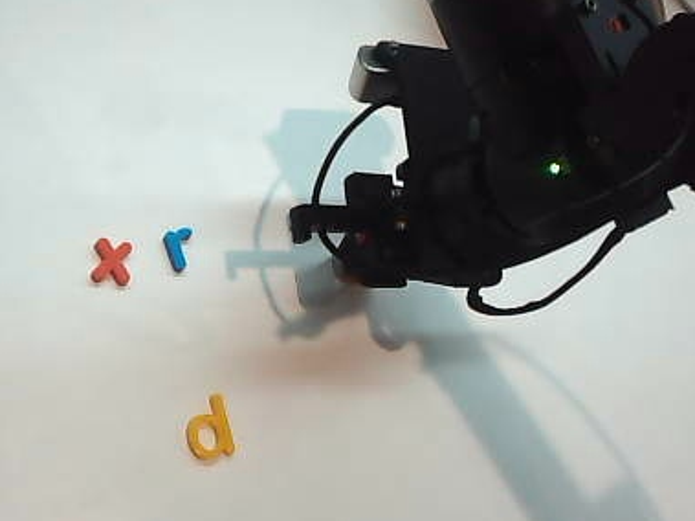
**depth of the spot at x=110, y=444
Measure in inches. Answer in JSON.**
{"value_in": 16.0}

**what is distance of the spot at x=167, y=310 to the camera
Measure in inches. Answer in JSON.**
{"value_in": 17.6}

**What's the depth to the spot at x=629, y=101 in inches? Answer in JSON.**
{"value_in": 11.1}

**Report the depth value at the spot at x=28, y=323. Measure in inches. Answer in JSON.**
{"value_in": 16.2}

**Judge whether the spot at x=191, y=180 lies more than 13 inches away from the camera. Answer in JSON.**
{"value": true}

